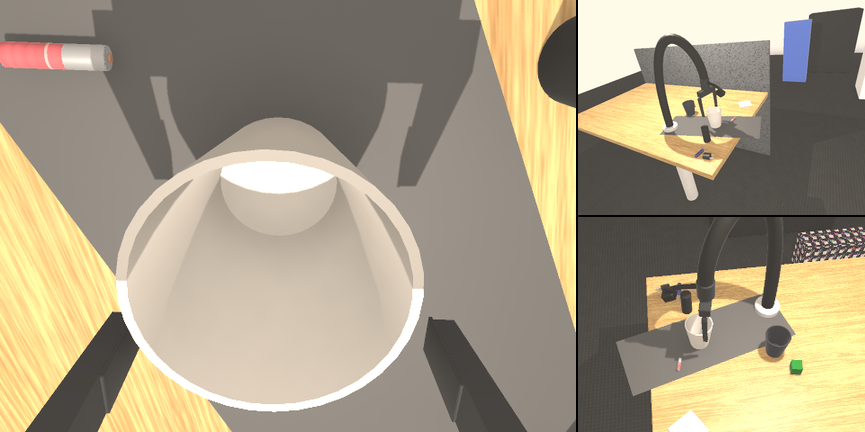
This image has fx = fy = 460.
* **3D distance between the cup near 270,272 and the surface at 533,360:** 17.0 centimeters.
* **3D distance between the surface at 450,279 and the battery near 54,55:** 21.3 centimeters.
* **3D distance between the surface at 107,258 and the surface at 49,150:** 6.1 centimeters.
